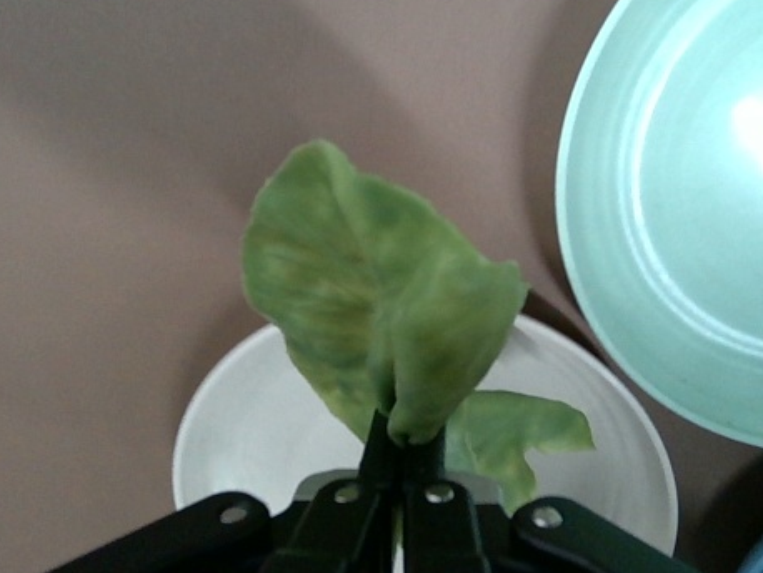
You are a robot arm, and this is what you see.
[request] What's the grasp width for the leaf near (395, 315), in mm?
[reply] 63
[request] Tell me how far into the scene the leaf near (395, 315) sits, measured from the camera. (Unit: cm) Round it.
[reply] 14
